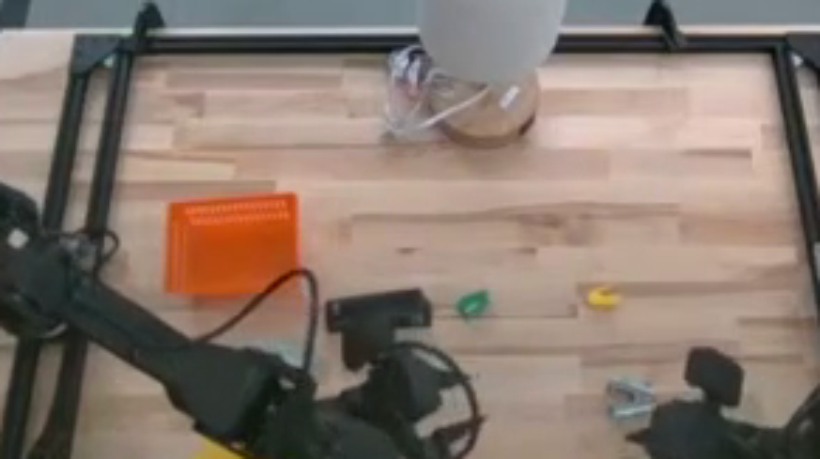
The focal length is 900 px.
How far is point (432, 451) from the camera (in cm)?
77.1
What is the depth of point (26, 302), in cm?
64.8
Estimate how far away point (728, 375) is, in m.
0.813
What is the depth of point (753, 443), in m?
0.732
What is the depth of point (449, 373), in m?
0.841
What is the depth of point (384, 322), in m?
0.823
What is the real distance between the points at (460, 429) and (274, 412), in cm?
18.6
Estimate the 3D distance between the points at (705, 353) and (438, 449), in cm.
25.6
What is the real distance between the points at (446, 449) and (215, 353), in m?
0.216
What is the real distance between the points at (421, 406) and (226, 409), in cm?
15.4
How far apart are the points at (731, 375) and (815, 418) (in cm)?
16.1
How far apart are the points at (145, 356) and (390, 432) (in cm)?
21.1
